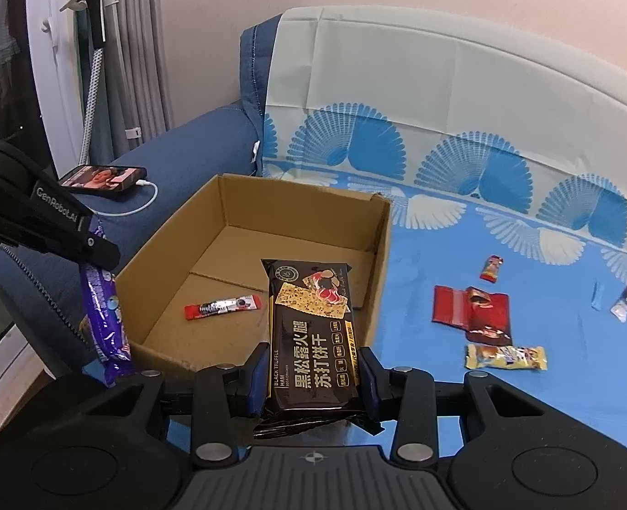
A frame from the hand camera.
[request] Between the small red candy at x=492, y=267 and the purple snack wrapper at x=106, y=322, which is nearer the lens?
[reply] Pretty sure it's the purple snack wrapper.
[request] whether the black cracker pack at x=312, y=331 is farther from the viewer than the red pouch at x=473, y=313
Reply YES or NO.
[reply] NO
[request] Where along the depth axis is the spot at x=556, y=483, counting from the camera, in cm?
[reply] Approximately 4 centimetres.
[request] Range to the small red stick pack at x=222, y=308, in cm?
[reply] Close to 44 centimetres.
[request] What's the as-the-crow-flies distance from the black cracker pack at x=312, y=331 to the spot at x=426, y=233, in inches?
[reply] Close to 21 inches.
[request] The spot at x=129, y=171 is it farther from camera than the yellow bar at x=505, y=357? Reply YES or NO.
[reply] YES
